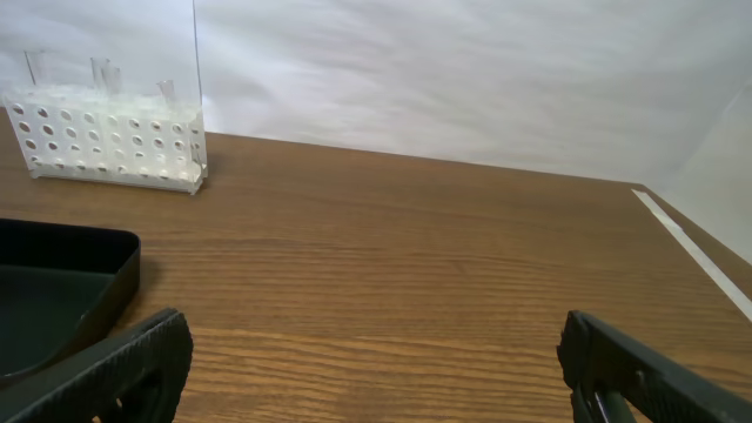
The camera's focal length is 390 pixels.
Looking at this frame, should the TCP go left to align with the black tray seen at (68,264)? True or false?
true
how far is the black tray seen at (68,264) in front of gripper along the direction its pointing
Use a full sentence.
The black tray seen at (68,264) lies ahead of the gripper tips, along the gripper axis, by 18.6 centimeters.
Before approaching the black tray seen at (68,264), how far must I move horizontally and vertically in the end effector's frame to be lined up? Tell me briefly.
Shift 26.2 centimeters to the left and 11.6 centimeters down.
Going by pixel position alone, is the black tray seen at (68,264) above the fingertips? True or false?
True.
